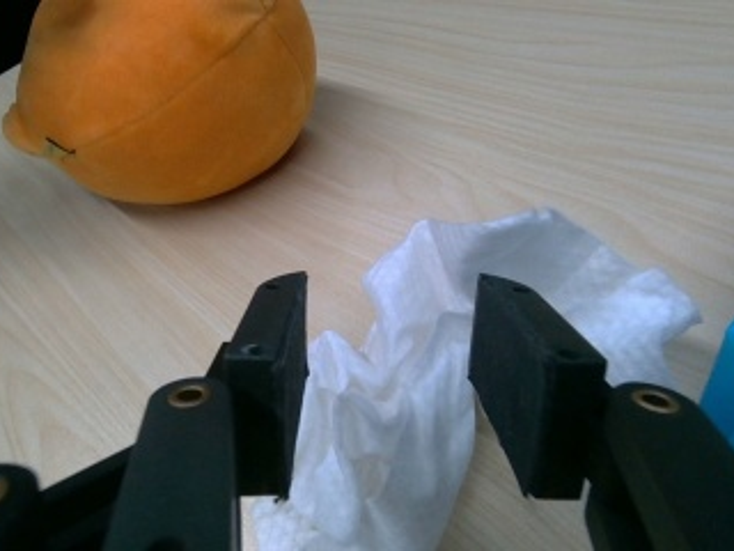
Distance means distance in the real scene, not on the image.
[INFO] line length pixel (310, 474) to pixel (274, 184): 164 mm
[INFO] the crumpled white tissue near (453, 379) camera distance: 116 mm
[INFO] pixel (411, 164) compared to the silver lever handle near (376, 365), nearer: silver lever handle not found
[INFO] pixel (241, 35) depth value: 188 mm
